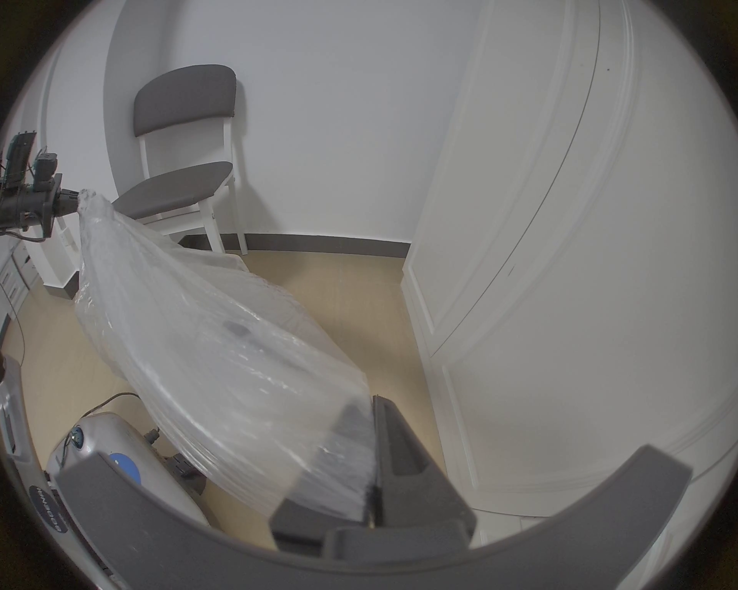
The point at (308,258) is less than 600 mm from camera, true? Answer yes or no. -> no
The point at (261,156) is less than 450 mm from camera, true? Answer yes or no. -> no
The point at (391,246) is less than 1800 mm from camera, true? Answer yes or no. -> yes
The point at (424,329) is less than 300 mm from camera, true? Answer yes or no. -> no
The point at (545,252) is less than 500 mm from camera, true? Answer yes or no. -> yes
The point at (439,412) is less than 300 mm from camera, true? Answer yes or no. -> no
